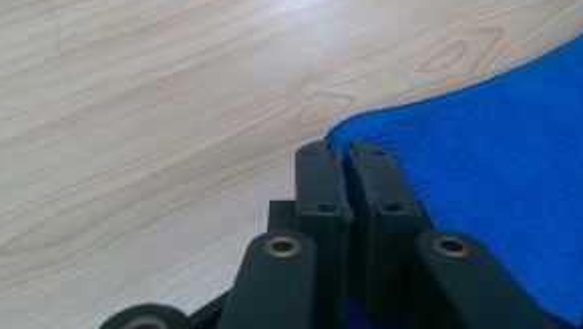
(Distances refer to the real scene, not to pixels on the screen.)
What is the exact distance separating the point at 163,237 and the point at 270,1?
138mm

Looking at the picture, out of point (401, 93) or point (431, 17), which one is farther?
point (431, 17)

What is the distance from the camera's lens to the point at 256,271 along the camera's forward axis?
0.221ft

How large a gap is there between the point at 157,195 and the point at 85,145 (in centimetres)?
4.0

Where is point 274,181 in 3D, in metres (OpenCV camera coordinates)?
(-0.007, 0.007, 0.179)

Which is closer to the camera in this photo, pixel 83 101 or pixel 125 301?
pixel 125 301

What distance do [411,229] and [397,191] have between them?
0.01 metres

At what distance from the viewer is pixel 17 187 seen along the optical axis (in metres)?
0.17

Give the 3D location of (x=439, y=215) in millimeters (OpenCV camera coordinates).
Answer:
(58, 20, 171)

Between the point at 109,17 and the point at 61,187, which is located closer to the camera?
the point at 61,187

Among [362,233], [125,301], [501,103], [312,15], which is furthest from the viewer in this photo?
[312,15]

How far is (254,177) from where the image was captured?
7.03 inches

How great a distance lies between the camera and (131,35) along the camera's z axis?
0.699 feet

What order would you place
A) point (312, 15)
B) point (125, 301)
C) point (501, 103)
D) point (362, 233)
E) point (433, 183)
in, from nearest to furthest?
1. point (362, 233)
2. point (125, 301)
3. point (433, 183)
4. point (501, 103)
5. point (312, 15)

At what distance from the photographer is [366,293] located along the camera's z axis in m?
0.08

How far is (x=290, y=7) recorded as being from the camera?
23.0cm

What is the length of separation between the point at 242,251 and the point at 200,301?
23mm

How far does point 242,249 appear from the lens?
0.16 m

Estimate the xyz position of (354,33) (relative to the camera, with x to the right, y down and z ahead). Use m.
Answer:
(0.033, -0.068, 0.224)

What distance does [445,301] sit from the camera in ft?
0.20

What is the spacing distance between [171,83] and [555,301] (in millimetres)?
178

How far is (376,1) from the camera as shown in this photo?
237 millimetres
